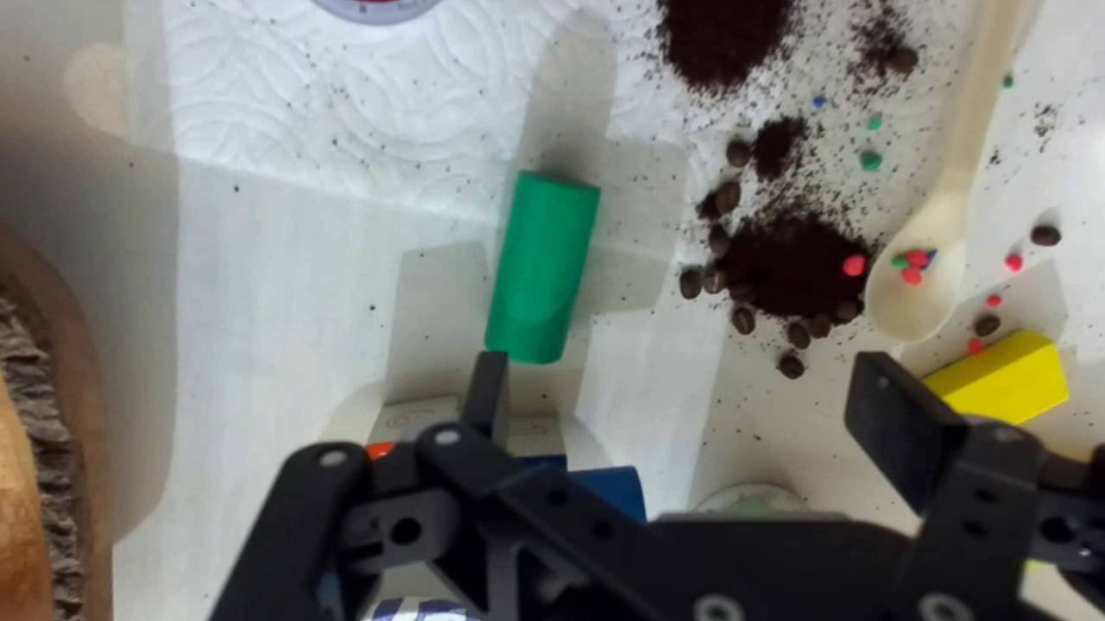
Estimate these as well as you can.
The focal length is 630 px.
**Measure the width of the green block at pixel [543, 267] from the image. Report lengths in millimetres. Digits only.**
27

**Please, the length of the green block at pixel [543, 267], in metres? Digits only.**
0.060

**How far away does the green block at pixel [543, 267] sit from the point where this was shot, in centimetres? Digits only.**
19.9

